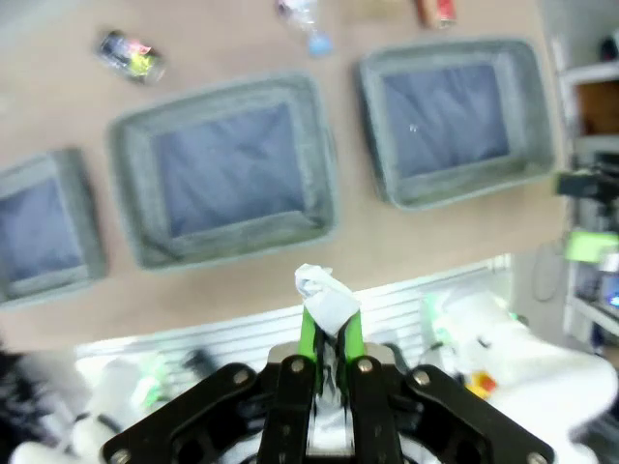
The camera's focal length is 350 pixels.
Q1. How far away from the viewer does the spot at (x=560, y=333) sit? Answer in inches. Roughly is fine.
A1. Approximately 68 inches.

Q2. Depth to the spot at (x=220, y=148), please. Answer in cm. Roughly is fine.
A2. Approximately 48 centimetres.

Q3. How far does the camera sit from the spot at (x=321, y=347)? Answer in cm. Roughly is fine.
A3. Approximately 13 centimetres.

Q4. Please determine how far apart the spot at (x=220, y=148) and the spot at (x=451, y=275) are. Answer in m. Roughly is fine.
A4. Approximately 0.54 metres.

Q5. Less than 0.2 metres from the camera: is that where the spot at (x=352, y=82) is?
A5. No.

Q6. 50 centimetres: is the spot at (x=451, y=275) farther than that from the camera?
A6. Yes.

